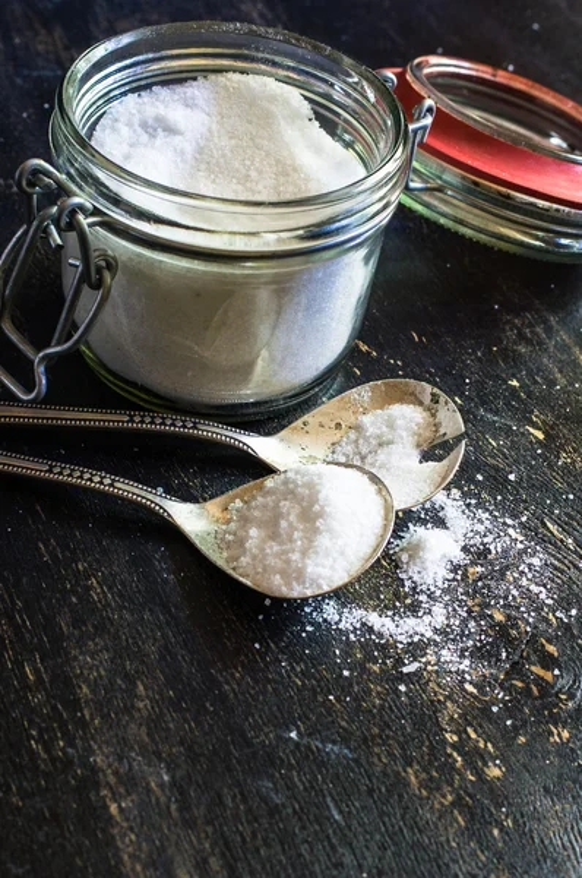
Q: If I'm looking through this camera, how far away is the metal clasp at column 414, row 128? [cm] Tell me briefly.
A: It's roughly 44.2 centimeters from the lens.
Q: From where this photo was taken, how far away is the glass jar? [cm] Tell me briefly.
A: Estimated at 37.9 centimeters.
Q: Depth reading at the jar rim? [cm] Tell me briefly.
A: About 37.2 centimeters.
